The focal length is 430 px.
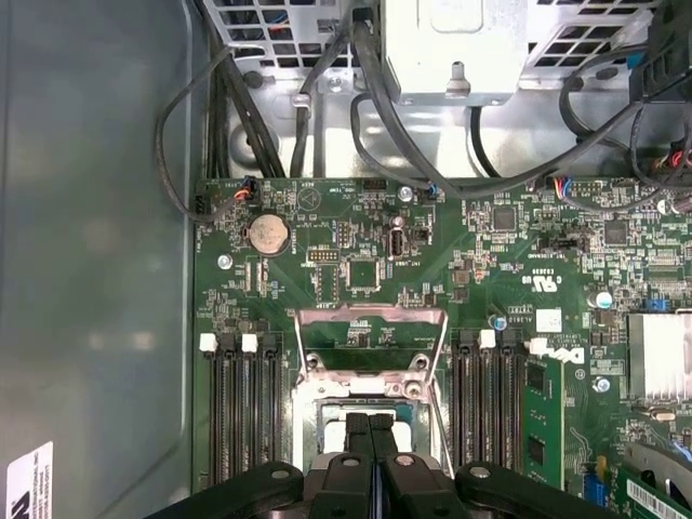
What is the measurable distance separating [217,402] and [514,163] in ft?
0.673

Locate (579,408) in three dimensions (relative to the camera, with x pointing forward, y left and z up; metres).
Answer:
(0.219, -0.121, -0.074)

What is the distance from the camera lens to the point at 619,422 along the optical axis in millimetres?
218

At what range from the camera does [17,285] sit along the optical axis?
108 millimetres

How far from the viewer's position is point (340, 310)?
0.725ft

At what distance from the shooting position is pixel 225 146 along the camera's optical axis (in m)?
0.243

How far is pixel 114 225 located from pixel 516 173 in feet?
0.659

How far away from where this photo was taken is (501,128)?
0.784ft

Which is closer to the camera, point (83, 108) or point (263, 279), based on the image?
point (83, 108)

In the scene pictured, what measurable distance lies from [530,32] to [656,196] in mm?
108

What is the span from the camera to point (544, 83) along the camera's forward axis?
0.799ft

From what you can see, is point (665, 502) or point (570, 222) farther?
point (570, 222)

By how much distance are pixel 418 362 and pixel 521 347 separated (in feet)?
0.168

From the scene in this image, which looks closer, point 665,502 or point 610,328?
point 665,502

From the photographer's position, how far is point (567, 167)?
0.772 feet

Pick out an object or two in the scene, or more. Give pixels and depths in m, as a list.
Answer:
- cover (370, 315): 0.222 m

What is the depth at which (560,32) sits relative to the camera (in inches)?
7.88

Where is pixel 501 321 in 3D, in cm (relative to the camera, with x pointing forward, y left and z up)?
(21.3, -7.9, -2.9)
